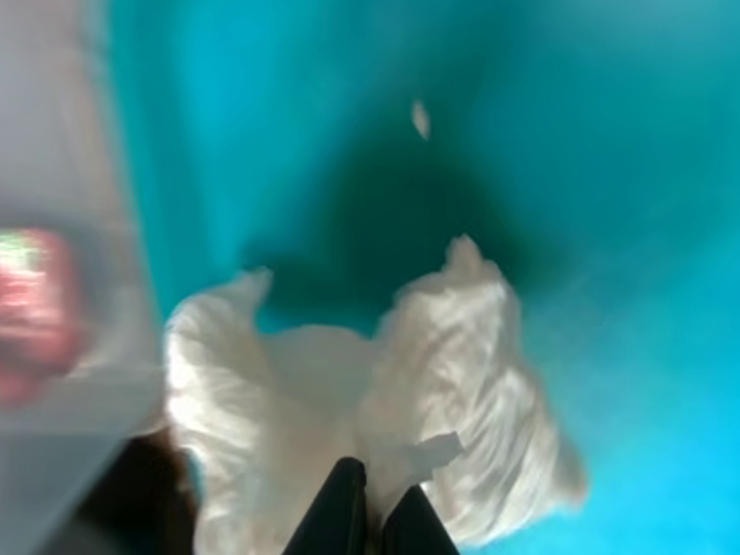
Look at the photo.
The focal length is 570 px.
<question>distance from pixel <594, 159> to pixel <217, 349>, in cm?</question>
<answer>approx. 10.5 centimetres</answer>
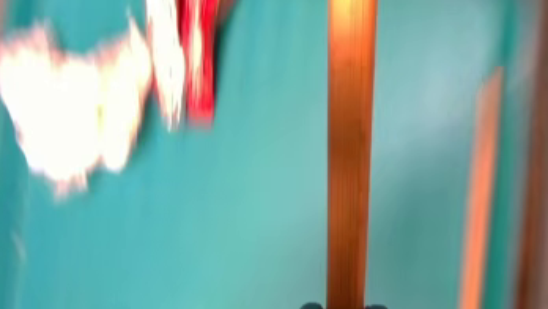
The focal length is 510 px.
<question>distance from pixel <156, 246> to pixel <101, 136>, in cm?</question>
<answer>approx. 7.2 centimetres</answer>
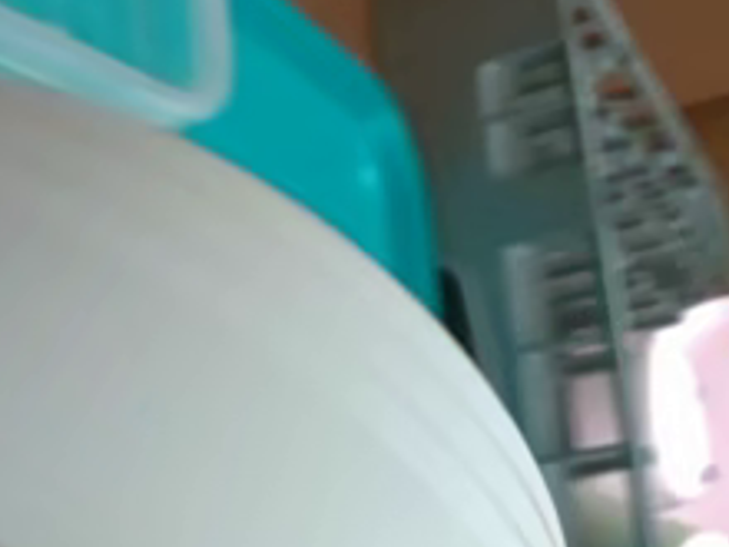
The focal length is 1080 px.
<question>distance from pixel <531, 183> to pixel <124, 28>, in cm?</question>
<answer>approx. 32.7 centimetres</answer>
